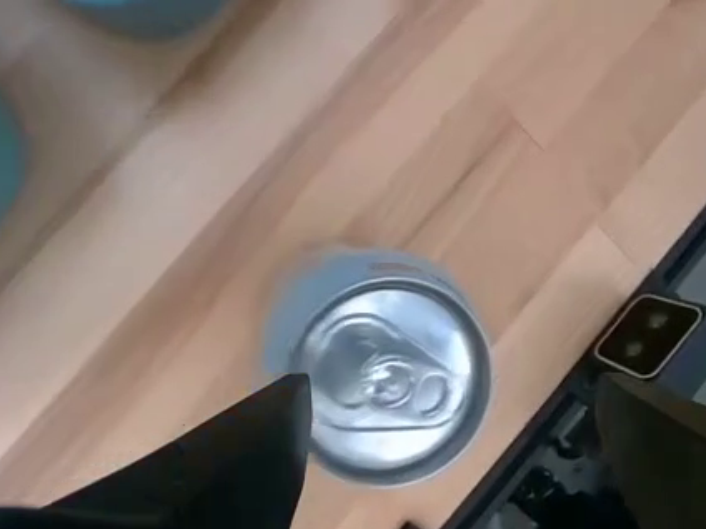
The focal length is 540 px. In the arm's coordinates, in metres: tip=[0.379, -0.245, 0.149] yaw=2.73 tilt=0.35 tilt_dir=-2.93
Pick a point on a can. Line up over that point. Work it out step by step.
Can: at (373, 326)
Spot straight below the gripper: (413, 366)
Offset right in the picture ≈ -0.010 m
Offset up in the picture ≈ 0.010 m
Picture right, in the arm's axes = (cos(yaw), sin(yaw)) = (cos(2.73), sin(2.73)) = (-0.916, 0.400)
Picture up, in the arm's axes = (-sin(yaw), cos(yaw)) = (-0.400, -0.916)
Move = offset right × picture right + offset up × picture up = -0.010 × (-0.916, 0.400) + 0.010 × (-0.400, -0.916) = (0.005, -0.013) m
New position = tip + move = (0.379, -0.245) + (0.005, -0.013) = (0.384, -0.258) m
Distance to move = √(0.005² + (-0.013)²) = 0.014 m
Already lined up (within 0.02 m)? 0.014 < 0.02, so yes
